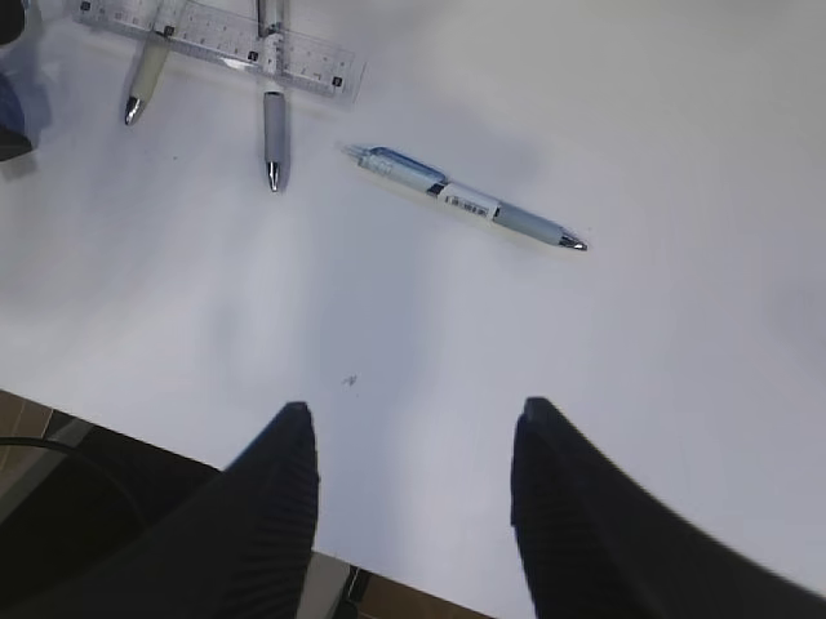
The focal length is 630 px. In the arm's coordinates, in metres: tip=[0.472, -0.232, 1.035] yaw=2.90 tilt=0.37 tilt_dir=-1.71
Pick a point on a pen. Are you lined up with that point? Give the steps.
Pen: at (380, 160)
Where the gripper would land: (418, 304)
Offset right in the picture: about -0.022 m
Offset up in the picture: about 0.082 m
Picture right, in the arm's axes = (cos(yaw), sin(yaw)) = (cos(2.90), sin(2.90)) = (-0.971, 0.239)
Picture up, in the arm's axes = (-sin(yaw), cos(yaw)) = (-0.239, -0.971)
Move = offset right * picture right + offset up * picture up = -0.022 * (-0.971, 0.239) + 0.082 * (-0.239, -0.971) = (0.002, -0.085) m
Goal = tip + move = (0.472, -0.232) + (0.002, -0.085) = (0.474, -0.317) m
Distance to move = sqrt(0.002^2 + (-0.085)^2) = 0.085 m
Lined up (within 0.02 m)? 0.085 >= 0.02, so no
